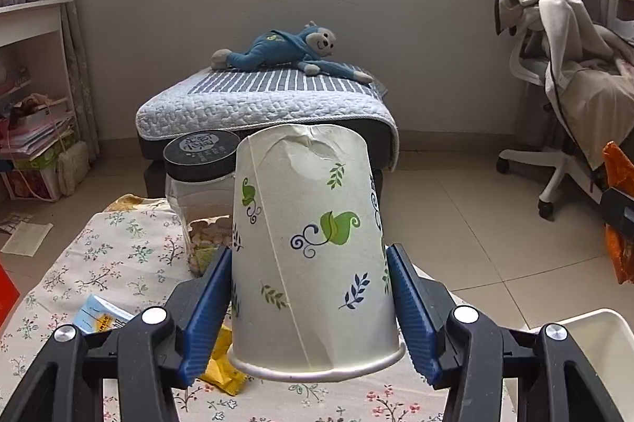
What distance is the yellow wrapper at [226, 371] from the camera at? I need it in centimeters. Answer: 26.6
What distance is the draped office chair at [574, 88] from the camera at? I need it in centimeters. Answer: 66.7
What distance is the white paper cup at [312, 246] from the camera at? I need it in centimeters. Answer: 8.8
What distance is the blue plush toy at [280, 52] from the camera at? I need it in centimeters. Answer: 87.2
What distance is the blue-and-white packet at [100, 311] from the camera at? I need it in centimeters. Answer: 28.1
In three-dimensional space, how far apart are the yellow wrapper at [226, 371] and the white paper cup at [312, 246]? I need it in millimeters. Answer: 262
